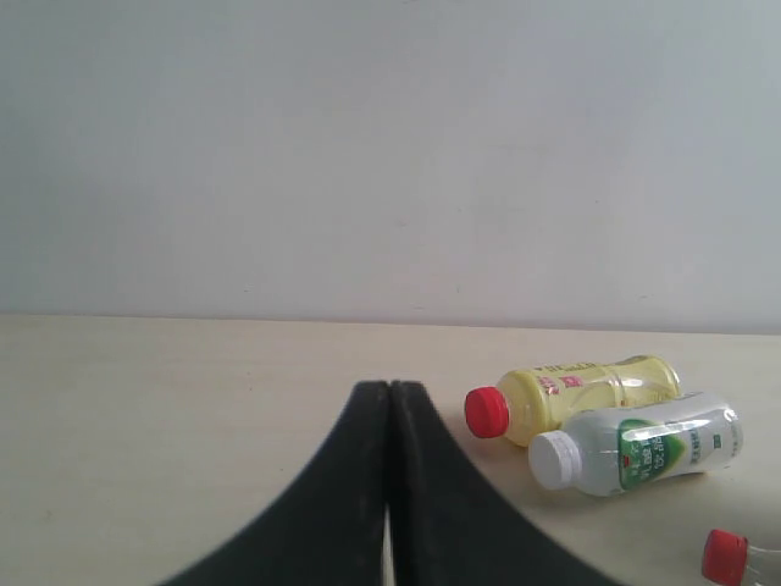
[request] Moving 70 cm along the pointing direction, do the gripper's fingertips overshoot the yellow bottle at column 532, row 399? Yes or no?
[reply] Yes
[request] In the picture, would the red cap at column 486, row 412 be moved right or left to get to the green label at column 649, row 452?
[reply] Right
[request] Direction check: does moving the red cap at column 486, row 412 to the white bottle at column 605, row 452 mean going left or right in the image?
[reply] Right
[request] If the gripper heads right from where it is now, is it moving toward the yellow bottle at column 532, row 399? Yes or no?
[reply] Yes
